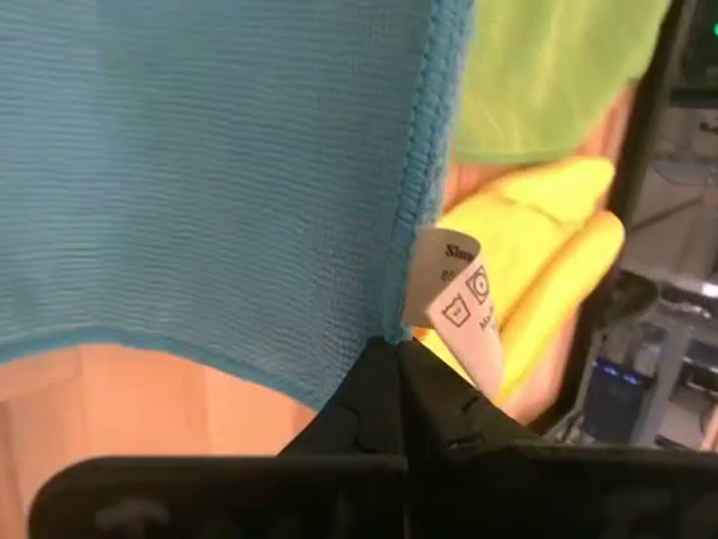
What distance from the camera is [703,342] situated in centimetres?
297.2

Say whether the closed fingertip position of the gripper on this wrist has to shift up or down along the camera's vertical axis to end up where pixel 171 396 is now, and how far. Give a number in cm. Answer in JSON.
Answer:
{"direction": "down", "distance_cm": 2.8}

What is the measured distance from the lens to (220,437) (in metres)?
0.20

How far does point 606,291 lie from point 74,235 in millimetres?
465

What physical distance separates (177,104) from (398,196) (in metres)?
0.06

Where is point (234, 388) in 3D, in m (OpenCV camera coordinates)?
(-0.052, 0.050, 0.201)

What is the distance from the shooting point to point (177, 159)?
0.420 feet

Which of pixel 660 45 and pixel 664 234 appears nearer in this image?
pixel 660 45

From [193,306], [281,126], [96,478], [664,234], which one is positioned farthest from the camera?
[664,234]

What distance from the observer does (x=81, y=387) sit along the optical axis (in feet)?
0.50

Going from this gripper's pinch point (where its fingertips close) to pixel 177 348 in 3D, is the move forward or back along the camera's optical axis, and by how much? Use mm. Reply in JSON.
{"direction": "forward", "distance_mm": 33}

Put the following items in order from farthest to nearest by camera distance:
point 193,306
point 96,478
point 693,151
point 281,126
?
1. point 693,151
2. point 193,306
3. point 281,126
4. point 96,478

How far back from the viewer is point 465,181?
0.909ft

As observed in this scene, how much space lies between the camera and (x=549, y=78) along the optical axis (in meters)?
0.30

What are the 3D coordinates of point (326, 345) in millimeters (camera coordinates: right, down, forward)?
(-8, 19, 120)

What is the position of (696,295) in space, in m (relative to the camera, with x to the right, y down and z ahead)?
(2.289, 0.178, 3.381)

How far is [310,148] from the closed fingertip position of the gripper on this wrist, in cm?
5.1

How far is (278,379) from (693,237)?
4.07 m

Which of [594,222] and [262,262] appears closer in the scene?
[262,262]

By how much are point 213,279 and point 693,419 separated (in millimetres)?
3758

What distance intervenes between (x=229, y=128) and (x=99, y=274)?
0.06 metres

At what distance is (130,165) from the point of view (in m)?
0.13

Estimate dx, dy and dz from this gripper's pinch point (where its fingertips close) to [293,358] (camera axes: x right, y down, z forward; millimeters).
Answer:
(-23, 4, 17)

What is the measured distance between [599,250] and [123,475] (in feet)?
1.42

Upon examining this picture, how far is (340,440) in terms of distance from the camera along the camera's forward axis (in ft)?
0.20

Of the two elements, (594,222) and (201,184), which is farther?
(594,222)

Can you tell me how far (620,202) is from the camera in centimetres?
44.4
